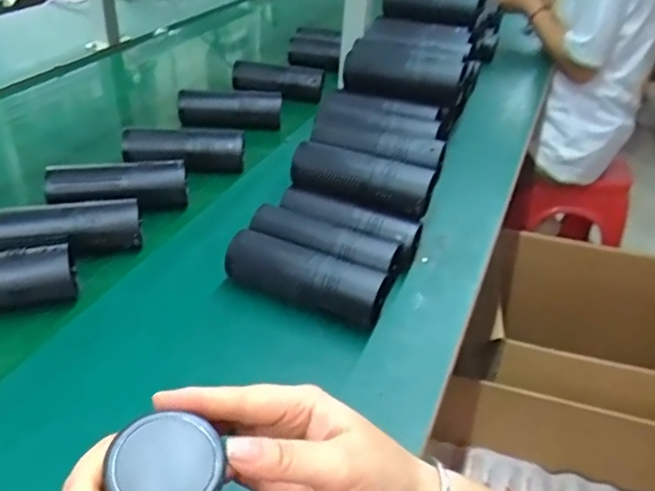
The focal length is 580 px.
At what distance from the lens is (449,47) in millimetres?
859

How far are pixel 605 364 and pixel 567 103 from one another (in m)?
0.70

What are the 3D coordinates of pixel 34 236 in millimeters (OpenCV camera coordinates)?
(-312, -10, 614)

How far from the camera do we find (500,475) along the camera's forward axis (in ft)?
3.54

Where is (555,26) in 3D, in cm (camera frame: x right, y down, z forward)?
(58.4, -56.0, 147.6)

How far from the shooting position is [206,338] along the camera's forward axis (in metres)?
0.56

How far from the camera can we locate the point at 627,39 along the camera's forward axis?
1.35m

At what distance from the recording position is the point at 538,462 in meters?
1.07

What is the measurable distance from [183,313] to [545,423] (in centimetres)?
73.8

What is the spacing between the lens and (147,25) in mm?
1481

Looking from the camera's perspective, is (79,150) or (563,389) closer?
(563,389)

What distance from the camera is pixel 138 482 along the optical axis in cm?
25.6

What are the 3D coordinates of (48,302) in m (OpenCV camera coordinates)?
(-0.276, 0.056, 0.570)

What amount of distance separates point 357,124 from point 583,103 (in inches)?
36.43

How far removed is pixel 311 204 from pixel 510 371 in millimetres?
631

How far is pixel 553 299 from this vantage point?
1.48m

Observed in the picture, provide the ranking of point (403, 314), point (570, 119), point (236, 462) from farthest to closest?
point (570, 119) → point (403, 314) → point (236, 462)

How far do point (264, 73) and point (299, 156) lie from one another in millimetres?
431

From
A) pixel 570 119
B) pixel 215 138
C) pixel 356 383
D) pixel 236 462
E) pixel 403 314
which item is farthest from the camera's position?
pixel 570 119

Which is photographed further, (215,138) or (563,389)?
(563,389)

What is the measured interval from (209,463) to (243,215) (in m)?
0.42

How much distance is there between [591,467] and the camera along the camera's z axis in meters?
1.05
